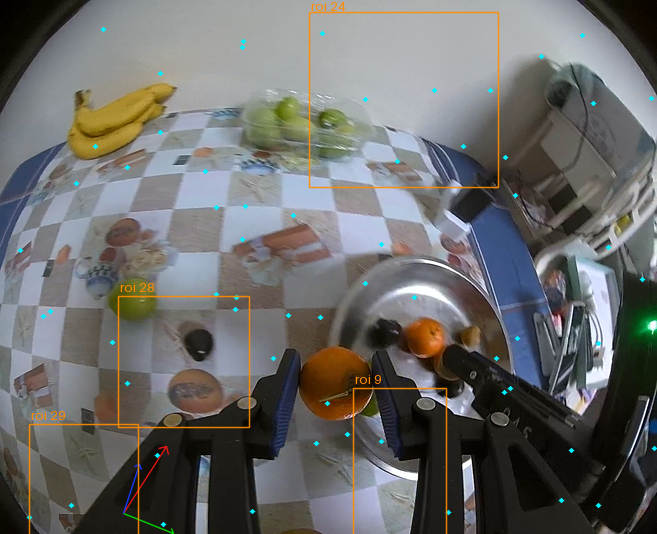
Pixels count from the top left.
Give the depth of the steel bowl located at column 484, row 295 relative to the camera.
approx. 10.6 inches

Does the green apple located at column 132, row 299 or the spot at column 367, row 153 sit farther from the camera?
the spot at column 367, row 153

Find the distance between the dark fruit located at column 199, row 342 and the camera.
approx. 7.1 inches

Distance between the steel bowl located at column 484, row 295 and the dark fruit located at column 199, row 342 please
approx. 12.1 inches

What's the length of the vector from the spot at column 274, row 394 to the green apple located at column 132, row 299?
approx. 6.8 inches

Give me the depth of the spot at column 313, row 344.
approx. 8.9 inches

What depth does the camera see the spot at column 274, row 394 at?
approx. 3.2 inches

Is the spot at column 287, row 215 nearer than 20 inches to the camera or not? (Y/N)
Y

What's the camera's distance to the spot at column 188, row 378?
approx. 7.2 inches

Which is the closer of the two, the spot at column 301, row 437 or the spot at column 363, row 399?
the spot at column 363, row 399

